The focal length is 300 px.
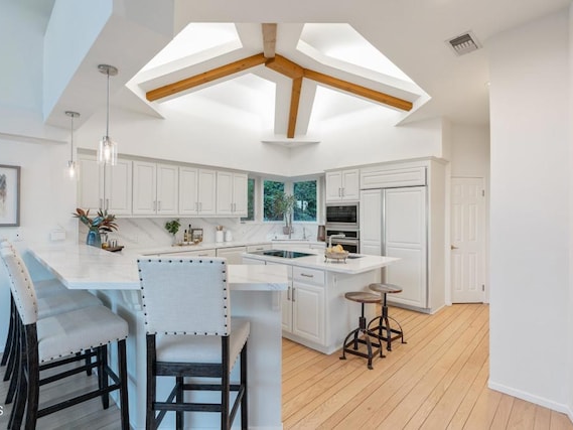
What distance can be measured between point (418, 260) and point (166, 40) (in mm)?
4097

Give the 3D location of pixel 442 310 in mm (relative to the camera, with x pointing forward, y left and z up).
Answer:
(4443, -2311, -1417)

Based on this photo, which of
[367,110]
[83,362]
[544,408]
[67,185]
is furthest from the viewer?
[367,110]

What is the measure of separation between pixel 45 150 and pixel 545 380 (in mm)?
4960

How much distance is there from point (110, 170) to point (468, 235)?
5340 millimetres

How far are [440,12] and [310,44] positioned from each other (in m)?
1.80

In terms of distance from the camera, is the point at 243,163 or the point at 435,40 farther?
the point at 243,163

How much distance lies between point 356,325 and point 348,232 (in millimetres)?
2073

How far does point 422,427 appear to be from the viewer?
77.4 inches

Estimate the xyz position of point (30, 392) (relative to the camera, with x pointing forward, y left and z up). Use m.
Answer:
(1.56, 1.36, -0.94)

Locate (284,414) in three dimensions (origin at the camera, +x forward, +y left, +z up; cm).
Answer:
(206, 1, -138)

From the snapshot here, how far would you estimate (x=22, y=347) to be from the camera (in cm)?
178

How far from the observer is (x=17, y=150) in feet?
9.90

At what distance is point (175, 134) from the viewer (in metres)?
4.51

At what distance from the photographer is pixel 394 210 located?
15.1 ft

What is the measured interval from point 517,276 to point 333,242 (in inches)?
127

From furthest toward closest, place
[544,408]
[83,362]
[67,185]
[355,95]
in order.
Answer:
1. [355,95]
2. [67,185]
3. [83,362]
4. [544,408]

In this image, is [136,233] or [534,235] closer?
[534,235]

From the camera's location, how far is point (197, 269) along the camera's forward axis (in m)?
1.29

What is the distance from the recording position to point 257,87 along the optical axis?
502 cm

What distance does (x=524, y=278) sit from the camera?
7.42ft

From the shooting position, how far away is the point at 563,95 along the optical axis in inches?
83.0
